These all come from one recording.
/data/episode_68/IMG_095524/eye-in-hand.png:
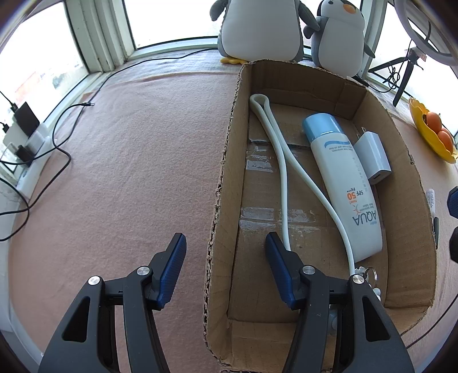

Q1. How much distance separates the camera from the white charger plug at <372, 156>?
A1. 128 millimetres.

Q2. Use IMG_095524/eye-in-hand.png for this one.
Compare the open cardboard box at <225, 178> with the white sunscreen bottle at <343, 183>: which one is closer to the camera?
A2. The open cardboard box.

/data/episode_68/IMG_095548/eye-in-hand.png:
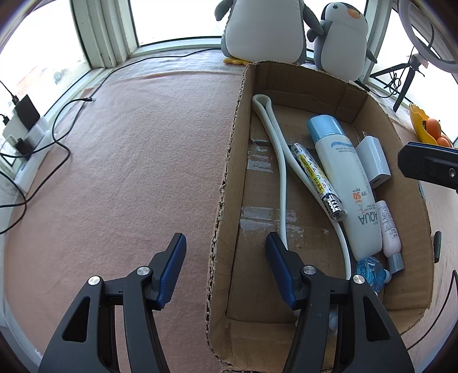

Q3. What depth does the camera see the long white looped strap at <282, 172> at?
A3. 141 millimetres.

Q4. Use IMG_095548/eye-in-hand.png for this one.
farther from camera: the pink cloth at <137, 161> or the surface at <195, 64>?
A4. The surface at <195, 64>.

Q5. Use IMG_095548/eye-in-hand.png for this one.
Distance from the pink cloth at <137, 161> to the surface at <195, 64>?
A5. 260 millimetres.

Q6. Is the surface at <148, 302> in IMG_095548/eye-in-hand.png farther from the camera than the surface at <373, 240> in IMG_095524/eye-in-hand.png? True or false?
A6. False.

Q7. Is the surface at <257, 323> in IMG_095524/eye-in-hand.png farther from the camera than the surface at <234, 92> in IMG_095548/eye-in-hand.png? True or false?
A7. False.

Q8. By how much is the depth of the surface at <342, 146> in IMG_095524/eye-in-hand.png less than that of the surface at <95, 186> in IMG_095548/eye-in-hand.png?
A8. 27 millimetres.

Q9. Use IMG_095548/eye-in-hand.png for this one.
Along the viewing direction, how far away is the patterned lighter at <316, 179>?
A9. 125 millimetres.

